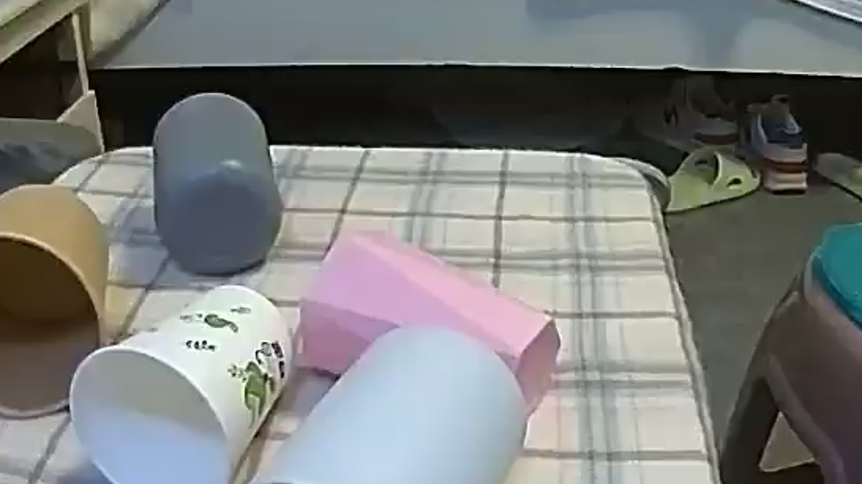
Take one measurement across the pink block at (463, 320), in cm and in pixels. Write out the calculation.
True size ≈ 10.4 cm
Endpoints: (307, 296), (558, 336)
Size in the image = √((558 - 307)² + (336 - 296)²) = 254 px
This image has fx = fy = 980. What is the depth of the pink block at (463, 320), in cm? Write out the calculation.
Distance = focal length × true size / size in the image = 980 × 10.4 / 254 = 40.1 cm
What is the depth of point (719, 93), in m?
1.83
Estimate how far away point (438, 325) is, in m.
0.38
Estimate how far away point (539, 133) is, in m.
1.82
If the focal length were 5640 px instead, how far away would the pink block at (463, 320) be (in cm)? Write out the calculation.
Distance = focal length × true size / size in the image = 5640 × 10.4 / 254 = 230.9 cm
